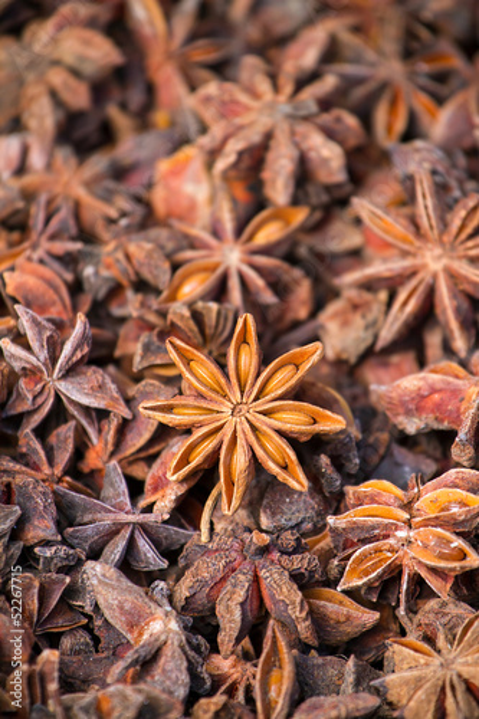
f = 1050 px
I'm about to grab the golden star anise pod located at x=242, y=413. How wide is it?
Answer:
2.9 cm
